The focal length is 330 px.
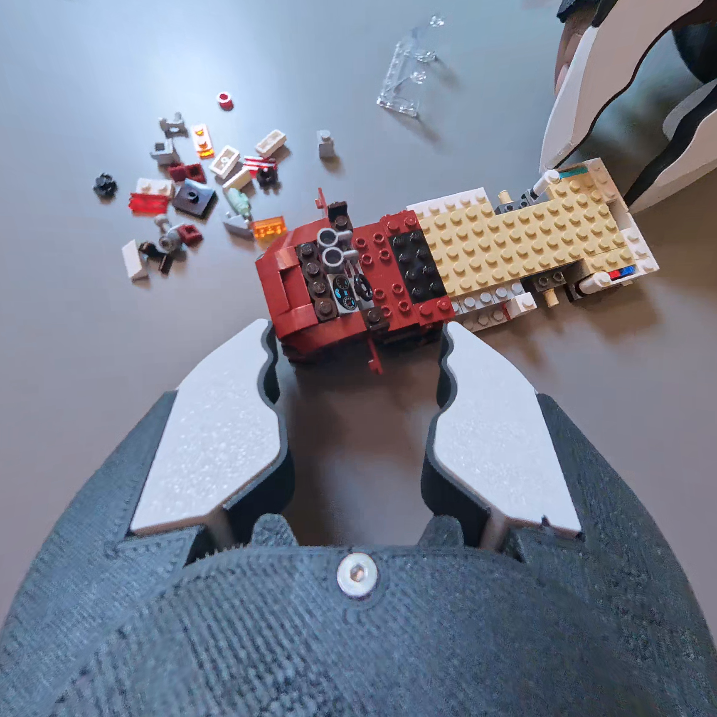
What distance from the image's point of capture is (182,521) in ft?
0.203

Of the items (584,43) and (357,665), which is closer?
(357,665)

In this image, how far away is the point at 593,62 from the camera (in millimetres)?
134

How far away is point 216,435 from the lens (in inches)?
3.06

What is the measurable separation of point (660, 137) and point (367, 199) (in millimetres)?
185

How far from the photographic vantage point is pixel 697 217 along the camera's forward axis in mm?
187

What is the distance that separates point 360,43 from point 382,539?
0.269 metres

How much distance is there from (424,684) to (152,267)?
17.9 cm

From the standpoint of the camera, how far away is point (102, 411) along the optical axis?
14.6 centimetres

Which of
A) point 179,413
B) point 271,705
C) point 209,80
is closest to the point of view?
point 271,705

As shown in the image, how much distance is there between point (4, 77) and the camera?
17.1 cm

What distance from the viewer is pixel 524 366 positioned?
0.164 m

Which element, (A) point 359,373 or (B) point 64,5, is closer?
(A) point 359,373

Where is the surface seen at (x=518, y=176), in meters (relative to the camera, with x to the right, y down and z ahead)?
(0.090, -0.103, 0.184)

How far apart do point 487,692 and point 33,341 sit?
199 mm

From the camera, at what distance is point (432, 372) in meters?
0.161

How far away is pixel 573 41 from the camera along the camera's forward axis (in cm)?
15.2

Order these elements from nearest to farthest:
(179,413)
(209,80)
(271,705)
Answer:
(271,705) < (179,413) < (209,80)

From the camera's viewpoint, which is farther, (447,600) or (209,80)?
(209,80)

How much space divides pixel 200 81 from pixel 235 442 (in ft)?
0.688

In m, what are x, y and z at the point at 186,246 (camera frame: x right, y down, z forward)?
(-0.084, -0.056, 0.163)

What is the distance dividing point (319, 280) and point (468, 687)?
0.110 meters

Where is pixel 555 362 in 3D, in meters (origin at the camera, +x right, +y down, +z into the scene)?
(0.098, 0.001, 0.166)
